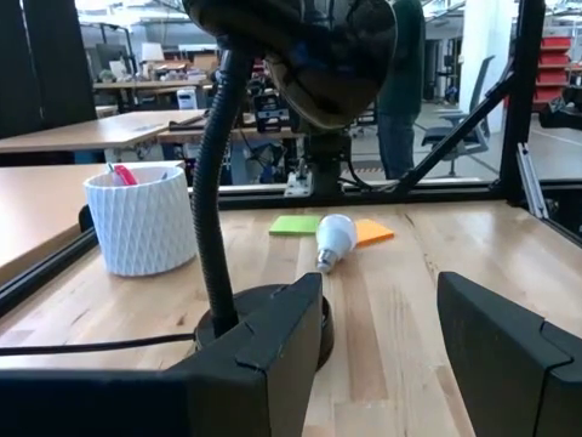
- the bulb width, estimated (centimetres): 5
- depth reading for the green note (centimetres): 64
- the white ribbed cup camera range (centimetres): 46
- depth reading for the bulb (centimetres): 52
